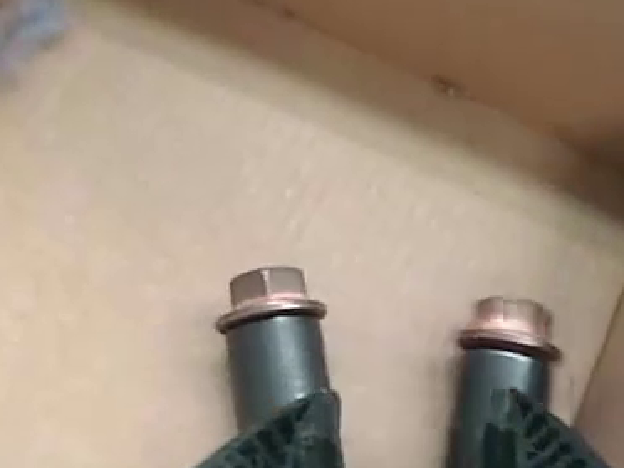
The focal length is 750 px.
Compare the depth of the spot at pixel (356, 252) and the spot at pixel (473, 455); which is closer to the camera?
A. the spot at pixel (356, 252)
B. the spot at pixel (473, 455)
B. the spot at pixel (473, 455)
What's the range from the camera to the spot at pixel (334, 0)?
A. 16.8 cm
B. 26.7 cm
A. 16.8 cm
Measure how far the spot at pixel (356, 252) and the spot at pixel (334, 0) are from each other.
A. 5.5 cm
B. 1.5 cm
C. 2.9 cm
A. 5.5 cm
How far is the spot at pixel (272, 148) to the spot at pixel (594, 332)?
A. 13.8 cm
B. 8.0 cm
B. 8.0 cm
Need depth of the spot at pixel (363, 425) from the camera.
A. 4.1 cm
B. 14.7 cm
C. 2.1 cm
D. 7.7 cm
B. 14.7 cm
